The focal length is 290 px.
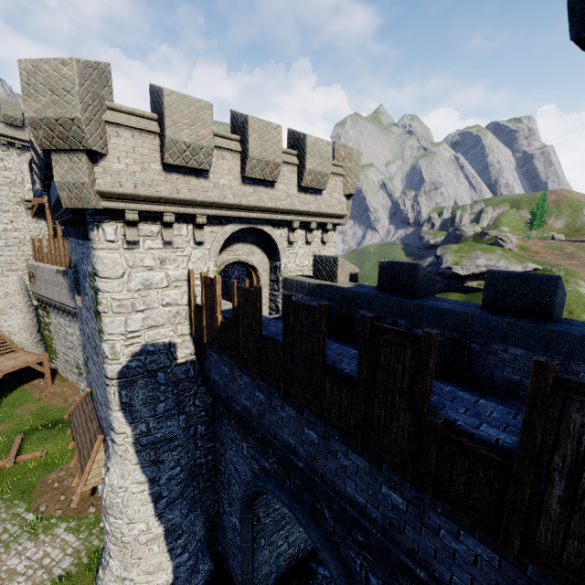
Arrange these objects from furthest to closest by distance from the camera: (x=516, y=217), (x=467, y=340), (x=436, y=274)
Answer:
(x=516, y=217) > (x=436, y=274) > (x=467, y=340)

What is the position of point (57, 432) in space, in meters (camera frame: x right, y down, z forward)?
(-15.53, 9.26, 19.30)

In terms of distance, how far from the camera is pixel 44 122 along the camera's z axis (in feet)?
21.9

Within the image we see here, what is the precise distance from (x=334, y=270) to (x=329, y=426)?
6.22m

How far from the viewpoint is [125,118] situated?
754cm

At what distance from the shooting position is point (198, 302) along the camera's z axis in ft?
33.2

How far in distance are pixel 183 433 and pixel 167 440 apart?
1.94 ft

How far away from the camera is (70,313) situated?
22109 mm

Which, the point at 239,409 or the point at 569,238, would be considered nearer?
the point at 239,409

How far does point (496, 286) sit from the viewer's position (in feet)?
22.6

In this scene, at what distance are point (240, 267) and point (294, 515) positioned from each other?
1304 centimetres

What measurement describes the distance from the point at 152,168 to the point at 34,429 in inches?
859

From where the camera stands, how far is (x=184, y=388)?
1029 cm

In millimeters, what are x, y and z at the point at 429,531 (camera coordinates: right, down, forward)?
(1973, 3451, 4223)

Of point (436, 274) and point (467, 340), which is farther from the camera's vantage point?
point (436, 274)

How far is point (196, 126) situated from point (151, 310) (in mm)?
5579

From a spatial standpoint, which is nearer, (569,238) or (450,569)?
(450,569)

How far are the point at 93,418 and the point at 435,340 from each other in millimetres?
14147

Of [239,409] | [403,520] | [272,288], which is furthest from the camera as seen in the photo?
[272,288]

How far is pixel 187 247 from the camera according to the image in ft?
31.4

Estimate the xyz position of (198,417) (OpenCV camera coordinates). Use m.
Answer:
(-3.47, 4.63, 10.84)

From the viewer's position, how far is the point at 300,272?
13.0 m

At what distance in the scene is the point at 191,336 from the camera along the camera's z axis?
10.2 metres
